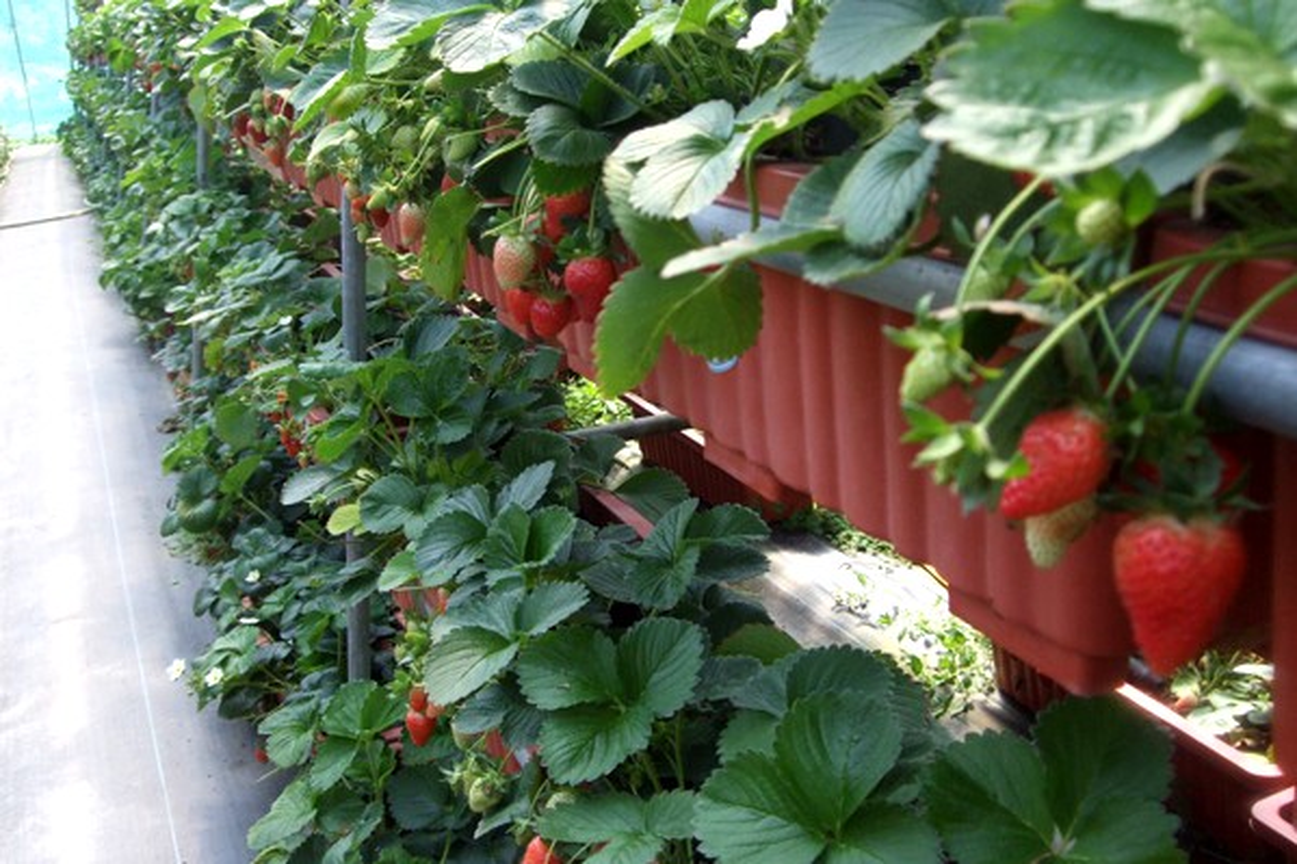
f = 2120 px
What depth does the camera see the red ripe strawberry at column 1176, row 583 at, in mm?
712 mm
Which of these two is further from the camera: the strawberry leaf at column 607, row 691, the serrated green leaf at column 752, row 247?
The strawberry leaf
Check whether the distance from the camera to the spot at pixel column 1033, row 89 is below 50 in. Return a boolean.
True
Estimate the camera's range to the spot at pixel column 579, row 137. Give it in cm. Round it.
109 cm
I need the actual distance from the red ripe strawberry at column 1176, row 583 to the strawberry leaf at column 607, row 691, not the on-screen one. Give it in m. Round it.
0.53 m
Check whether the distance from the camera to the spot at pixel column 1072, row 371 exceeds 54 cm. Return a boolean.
True
